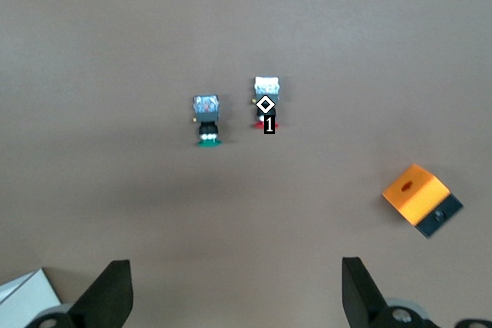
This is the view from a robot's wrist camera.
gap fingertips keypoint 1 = 39.1 cm
